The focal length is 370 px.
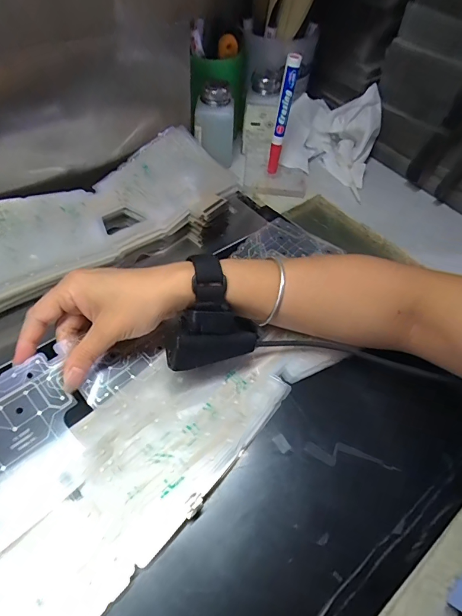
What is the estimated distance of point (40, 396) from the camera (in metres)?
0.277

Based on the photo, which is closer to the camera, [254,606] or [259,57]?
[254,606]

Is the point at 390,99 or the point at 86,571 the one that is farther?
the point at 390,99

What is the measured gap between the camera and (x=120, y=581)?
23.0 centimetres

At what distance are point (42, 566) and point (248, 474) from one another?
145 millimetres

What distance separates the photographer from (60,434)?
0.903 ft

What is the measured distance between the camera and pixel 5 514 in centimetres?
24.2

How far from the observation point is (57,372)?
287mm

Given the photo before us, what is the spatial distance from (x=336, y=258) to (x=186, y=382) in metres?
0.168

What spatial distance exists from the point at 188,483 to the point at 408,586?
162mm

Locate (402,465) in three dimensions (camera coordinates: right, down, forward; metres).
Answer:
(0.137, 0.125, 0.293)

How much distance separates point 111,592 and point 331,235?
413mm

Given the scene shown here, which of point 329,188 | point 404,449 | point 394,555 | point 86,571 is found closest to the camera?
point 86,571

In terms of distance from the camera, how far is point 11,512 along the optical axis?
243 mm

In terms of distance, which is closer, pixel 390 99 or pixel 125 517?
pixel 125 517

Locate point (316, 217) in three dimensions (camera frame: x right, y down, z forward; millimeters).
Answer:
(112, -118, 480)

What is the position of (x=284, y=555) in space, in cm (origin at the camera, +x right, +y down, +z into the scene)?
(3.6, 16.8, 25.0)

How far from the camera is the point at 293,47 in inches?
19.12

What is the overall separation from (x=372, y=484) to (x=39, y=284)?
0.334 m

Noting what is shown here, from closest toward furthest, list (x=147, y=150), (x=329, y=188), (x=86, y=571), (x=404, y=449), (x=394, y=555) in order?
(x=86, y=571) < (x=394, y=555) < (x=404, y=449) < (x=147, y=150) < (x=329, y=188)

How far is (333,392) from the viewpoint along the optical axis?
13.03 inches

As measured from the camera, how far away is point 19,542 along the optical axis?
0.780 feet

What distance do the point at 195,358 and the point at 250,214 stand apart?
253 mm
